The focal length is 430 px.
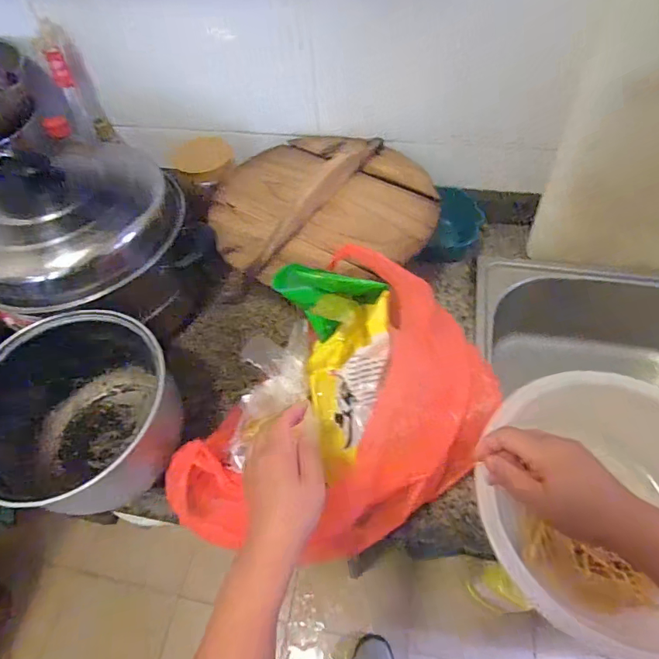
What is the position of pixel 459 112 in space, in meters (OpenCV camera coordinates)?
(0.249, -0.416, 0.828)

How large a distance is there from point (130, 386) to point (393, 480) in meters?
0.44

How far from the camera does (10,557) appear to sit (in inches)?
45.31

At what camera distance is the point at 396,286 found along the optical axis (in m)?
0.47

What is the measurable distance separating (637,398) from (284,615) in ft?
3.23

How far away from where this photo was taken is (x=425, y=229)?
59.5 centimetres

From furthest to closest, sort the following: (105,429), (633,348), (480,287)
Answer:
(633,348), (480,287), (105,429)

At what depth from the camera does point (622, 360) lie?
85.0 cm

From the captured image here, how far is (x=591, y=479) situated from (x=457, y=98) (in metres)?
0.73

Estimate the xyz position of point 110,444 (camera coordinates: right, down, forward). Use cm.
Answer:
(-31.4, 16.5, 62.1)

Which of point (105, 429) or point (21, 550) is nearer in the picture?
point (105, 429)

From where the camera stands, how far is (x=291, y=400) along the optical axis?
1.662 ft

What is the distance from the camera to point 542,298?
94.2 centimetres

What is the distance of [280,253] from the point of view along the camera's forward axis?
60.1cm

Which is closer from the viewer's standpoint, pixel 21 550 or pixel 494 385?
pixel 494 385

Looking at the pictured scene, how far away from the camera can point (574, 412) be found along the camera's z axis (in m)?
0.59

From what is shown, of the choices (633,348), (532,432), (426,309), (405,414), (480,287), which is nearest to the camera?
(532,432)

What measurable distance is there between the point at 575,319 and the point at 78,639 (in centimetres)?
149.9

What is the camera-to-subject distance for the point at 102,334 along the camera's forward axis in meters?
0.65

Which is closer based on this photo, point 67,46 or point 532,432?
point 532,432

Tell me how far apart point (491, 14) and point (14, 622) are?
172.0cm

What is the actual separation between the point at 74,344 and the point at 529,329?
0.90 metres

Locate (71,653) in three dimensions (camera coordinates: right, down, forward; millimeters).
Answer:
(-688, 864, 1155)
